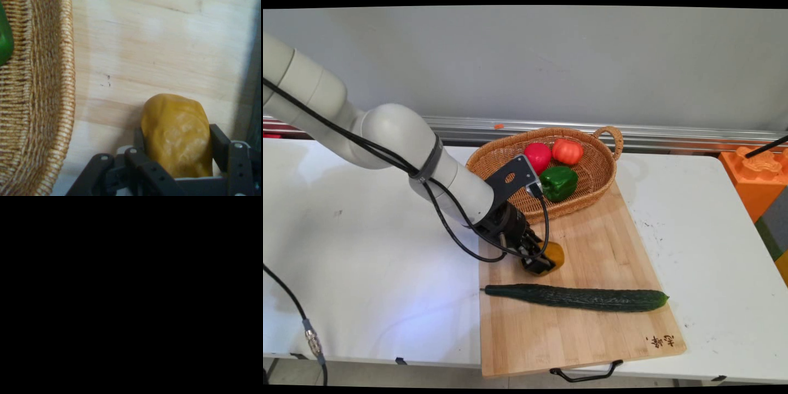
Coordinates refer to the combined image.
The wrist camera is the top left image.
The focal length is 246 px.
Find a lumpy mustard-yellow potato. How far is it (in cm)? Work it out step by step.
Position in the image: (177, 134)
Endpoints: (143, 138), (209, 132)
Size in pixels = sqrt((209 - 143)^2 + (138 - 132)^2) = 66 px
Real size ≈ 4.4 cm
Depth = focal length * real size / size in pixels = 246 * 4.4 / 66 = 16.4 cm
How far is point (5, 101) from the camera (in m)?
0.22
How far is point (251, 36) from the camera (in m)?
0.26
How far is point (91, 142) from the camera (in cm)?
22.3
